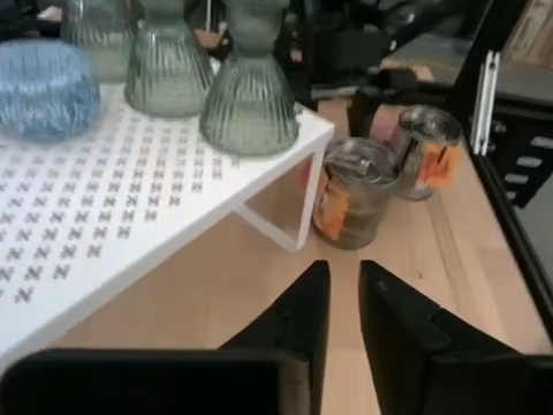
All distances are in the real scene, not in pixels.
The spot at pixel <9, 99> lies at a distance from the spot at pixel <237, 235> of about nine inches.
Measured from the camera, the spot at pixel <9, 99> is eight inches away.
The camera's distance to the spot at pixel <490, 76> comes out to twenty-two inches.
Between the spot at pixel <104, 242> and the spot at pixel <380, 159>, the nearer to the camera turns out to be the spot at pixel <104, 242>.
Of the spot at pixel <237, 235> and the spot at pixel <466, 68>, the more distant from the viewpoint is the spot at pixel <466, 68>.
